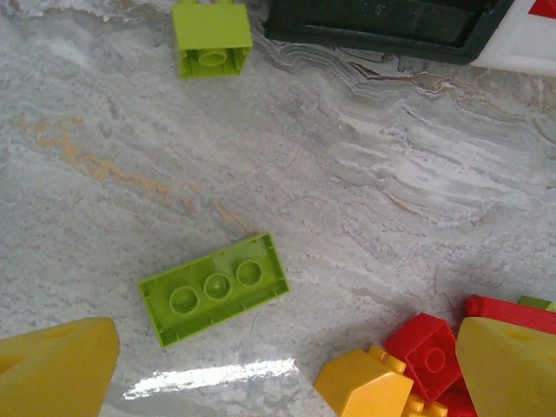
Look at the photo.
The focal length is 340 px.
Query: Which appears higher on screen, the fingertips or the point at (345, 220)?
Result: the point at (345, 220)
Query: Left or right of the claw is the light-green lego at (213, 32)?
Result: left
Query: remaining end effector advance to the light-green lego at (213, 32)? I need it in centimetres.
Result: 9.2
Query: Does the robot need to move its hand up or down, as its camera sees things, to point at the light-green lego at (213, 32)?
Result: up
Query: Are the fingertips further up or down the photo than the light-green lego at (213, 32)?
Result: down
